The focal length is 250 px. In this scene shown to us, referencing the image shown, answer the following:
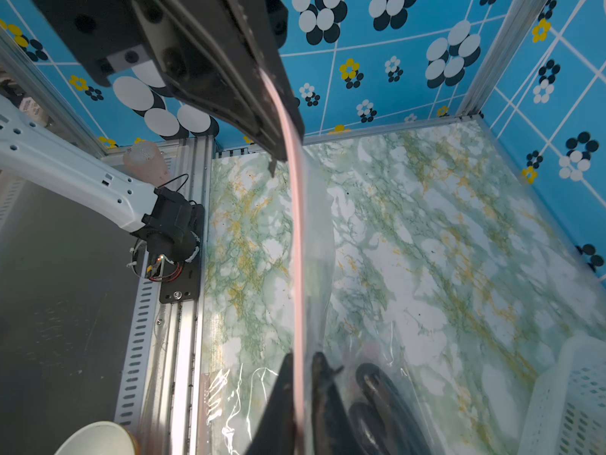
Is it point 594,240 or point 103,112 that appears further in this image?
point 103,112

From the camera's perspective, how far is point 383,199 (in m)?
0.577

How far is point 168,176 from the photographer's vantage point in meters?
0.598

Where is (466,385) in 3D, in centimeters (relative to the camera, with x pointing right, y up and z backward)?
(25.7, -23.1, -41.0)

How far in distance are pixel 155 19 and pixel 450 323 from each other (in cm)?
52.9

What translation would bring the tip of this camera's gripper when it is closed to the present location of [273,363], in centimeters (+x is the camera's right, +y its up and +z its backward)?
(-4.6, -16.1, -32.6)

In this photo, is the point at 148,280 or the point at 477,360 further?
the point at 148,280

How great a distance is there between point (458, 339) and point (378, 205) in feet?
0.899

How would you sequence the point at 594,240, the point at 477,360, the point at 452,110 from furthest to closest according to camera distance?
the point at 452,110
the point at 594,240
the point at 477,360

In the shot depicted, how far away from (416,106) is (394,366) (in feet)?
1.966

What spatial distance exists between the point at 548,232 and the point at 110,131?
1.029 metres

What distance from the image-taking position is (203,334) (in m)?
0.443

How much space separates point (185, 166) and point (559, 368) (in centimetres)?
75.0

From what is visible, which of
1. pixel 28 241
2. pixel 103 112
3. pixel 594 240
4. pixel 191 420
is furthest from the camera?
pixel 103 112

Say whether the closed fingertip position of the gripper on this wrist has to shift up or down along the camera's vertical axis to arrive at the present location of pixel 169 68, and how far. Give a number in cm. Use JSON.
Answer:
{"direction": "up", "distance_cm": 11.4}

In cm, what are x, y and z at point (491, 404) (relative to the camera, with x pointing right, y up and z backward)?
(28.7, -25.1, -39.8)

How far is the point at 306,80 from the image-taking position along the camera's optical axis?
58.1 centimetres

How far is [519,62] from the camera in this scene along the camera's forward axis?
22.64 inches

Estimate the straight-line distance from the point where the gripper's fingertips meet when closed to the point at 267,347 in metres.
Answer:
0.370

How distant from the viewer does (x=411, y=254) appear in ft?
1.684

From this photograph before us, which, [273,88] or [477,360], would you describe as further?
[477,360]

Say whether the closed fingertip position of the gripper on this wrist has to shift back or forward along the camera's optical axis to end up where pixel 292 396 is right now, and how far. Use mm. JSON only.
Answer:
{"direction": "back", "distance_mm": 24}

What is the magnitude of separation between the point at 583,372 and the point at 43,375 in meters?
0.811

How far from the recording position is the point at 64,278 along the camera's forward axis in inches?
19.49

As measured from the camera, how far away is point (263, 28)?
0.083m

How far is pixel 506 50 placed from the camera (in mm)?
576

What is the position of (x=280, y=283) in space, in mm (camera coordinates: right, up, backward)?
(-42, -99, -486)
